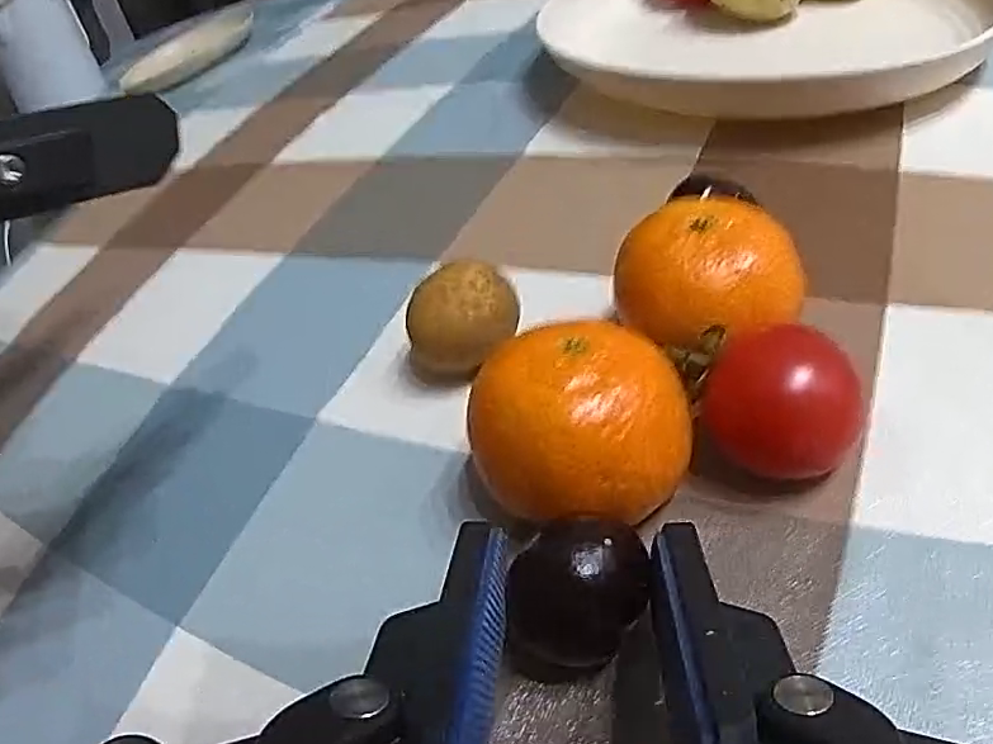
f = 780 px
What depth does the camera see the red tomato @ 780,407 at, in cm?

13.4 cm

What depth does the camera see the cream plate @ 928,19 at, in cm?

28.7 cm

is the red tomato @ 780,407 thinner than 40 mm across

yes

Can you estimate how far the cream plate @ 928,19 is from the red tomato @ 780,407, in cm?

24.7 cm

